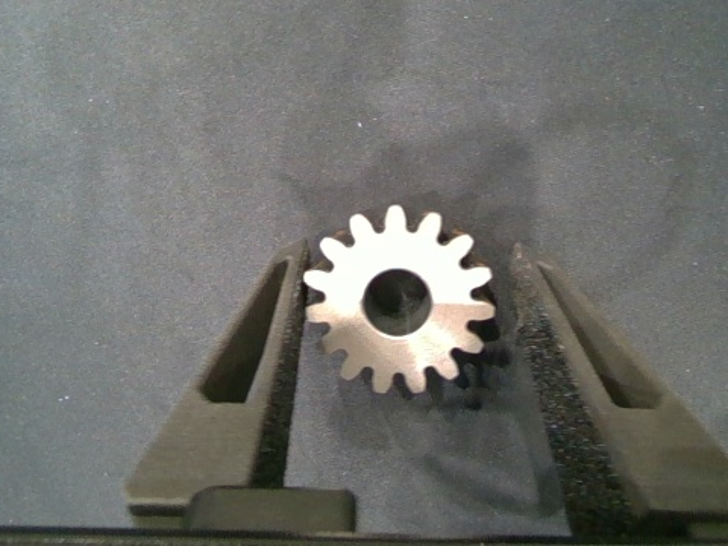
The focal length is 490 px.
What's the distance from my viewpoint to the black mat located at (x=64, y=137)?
I'd estimate 13.2 cm.

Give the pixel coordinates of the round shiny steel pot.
No round shiny steel pot in view, so I can't say.

